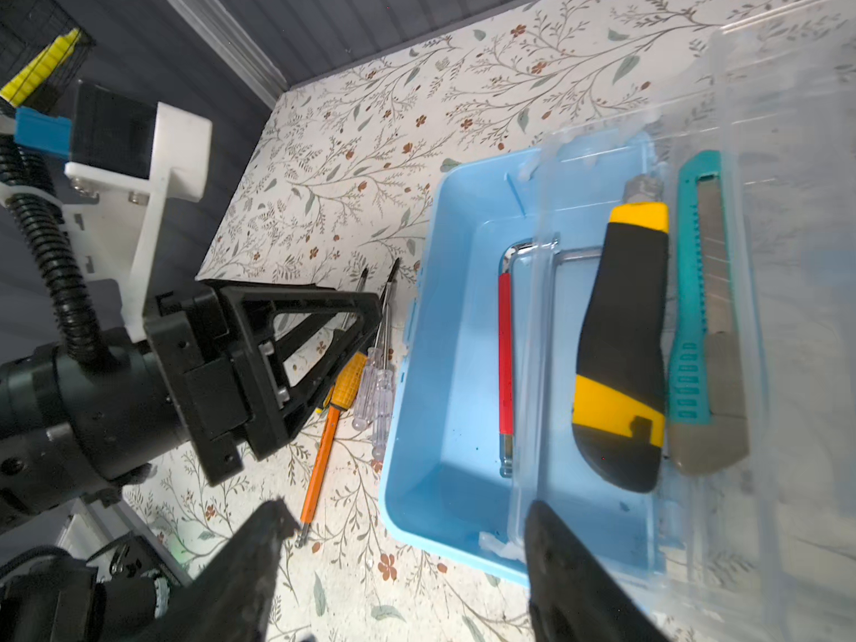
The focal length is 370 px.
Query: If a rail moved the gripper sideways until it reached the yellow-and-black utility knife located at (x=623, y=341), would it carry the gripper left or right in the camera image?
Result: right
Query: A card covers exactly one half of the image, left or right. Which half must it be if the yellow-and-black utility knife located at (x=623, y=341) is hidden?
Result: right
